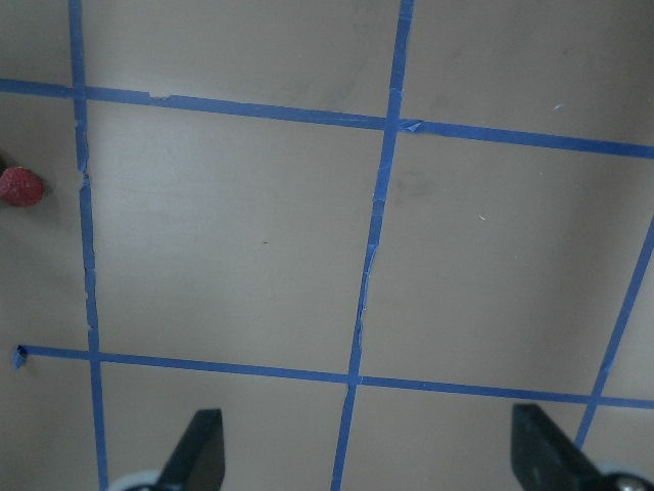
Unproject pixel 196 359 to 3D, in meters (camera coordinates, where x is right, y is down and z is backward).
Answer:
(-0.123, 0.105, -0.444)

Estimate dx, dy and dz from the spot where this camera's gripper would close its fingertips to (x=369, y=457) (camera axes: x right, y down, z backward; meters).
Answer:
(0.029, 0.157, -0.322)

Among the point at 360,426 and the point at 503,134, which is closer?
the point at 503,134

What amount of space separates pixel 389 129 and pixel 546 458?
0.958 ft

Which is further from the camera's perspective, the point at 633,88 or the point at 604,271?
the point at 604,271

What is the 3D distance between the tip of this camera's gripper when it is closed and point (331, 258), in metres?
0.255

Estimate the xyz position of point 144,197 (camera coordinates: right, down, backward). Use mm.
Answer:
(-152, -41, -392)

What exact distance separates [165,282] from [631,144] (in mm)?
404

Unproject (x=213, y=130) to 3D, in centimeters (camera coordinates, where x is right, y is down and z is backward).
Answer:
(-9.1, -9.2, -37.4)

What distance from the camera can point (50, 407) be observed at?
1.516 feet

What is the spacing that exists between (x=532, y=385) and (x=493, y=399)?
4.0cm

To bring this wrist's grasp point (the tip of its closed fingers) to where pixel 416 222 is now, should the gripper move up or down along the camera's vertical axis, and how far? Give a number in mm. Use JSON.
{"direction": "up", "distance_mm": 78}

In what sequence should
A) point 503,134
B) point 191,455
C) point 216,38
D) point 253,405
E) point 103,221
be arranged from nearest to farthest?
point 191,455
point 216,38
point 503,134
point 103,221
point 253,405

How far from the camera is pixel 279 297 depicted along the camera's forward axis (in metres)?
0.423

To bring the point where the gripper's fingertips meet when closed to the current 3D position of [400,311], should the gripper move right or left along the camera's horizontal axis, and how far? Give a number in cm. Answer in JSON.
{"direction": "right", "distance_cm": 5.2}

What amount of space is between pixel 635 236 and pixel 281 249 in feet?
0.991

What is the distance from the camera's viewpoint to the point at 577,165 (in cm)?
38.3

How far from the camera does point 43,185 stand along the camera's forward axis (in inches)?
15.27

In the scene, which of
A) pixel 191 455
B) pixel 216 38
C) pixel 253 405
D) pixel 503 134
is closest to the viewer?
pixel 191 455

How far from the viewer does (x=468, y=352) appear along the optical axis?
0.441 meters

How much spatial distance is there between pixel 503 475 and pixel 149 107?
1.593 ft

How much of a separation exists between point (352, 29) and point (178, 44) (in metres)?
0.130

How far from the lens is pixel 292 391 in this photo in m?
0.456

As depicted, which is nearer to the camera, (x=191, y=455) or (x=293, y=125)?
(x=191, y=455)

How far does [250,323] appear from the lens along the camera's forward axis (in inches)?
16.99

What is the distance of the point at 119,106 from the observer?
0.368 meters

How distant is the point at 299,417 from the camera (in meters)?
0.466
